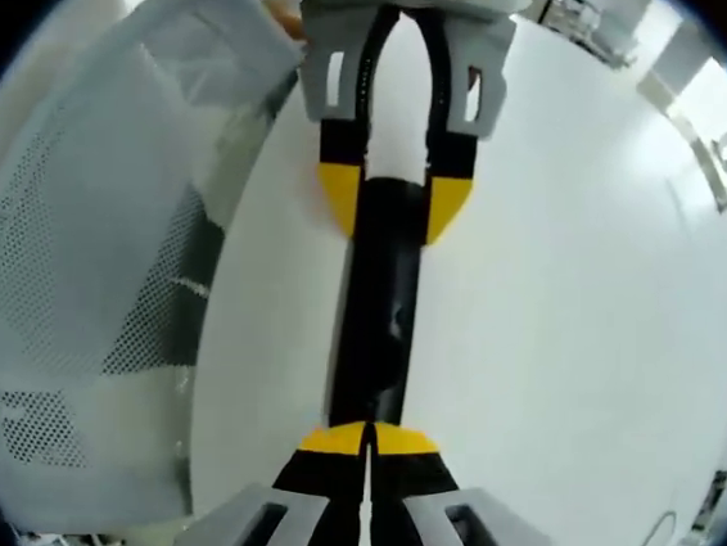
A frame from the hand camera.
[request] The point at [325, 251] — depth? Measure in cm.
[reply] Maybe 16.1 cm.
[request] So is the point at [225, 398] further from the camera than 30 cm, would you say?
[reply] nope
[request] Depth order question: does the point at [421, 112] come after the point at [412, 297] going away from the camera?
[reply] yep
